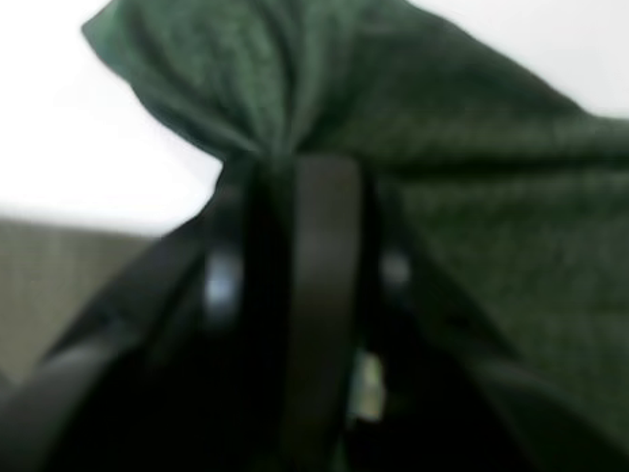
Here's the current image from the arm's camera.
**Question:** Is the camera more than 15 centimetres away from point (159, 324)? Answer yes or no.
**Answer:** no

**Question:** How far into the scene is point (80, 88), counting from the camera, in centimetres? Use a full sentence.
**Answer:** In camera coordinates, point (80, 88) has a depth of 14.3 centimetres.

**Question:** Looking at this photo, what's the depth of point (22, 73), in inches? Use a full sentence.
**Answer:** Measured from the camera, point (22, 73) is 5.6 inches away.

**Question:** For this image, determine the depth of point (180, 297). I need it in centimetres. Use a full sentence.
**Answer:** The depth of point (180, 297) is 9.1 centimetres.

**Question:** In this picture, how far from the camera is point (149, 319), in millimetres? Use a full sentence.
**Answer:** Looking through the camera, point (149, 319) is about 86 millimetres away.

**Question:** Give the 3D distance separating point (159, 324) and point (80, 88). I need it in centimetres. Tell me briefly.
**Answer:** Straight-line distance, point (159, 324) to point (80, 88): 7.4 centimetres.

